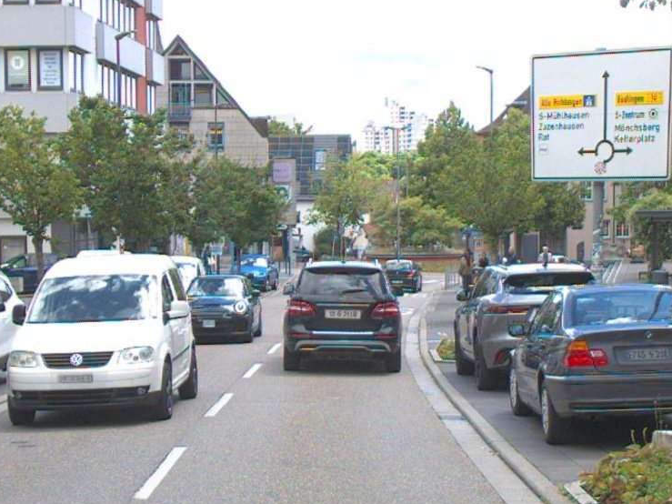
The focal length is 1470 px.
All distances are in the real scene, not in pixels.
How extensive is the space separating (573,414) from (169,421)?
15.4 ft

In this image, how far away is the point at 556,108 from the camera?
24420 millimetres

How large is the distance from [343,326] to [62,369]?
7.48m

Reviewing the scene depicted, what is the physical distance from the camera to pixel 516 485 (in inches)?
451

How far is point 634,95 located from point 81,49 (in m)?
46.0

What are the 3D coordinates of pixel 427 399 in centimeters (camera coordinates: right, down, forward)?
(118, 182, 1885)

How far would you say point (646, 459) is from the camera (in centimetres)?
1068

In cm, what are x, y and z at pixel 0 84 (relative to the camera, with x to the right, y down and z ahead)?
(-1489, -706, 6532)

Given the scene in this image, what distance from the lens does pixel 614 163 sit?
23.7 m

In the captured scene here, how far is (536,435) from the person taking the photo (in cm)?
1450

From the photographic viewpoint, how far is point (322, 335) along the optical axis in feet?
74.7

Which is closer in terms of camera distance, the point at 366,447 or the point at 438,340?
the point at 366,447

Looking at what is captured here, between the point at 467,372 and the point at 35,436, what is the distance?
381 inches

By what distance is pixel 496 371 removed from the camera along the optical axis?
19.6 m

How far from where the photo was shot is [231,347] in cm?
3002

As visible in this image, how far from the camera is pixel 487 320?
19.7m

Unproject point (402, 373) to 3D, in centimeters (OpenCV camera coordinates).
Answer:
(105, 184, 2336)

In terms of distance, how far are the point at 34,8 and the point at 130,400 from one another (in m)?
51.7

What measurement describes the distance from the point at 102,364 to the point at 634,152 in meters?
10.7
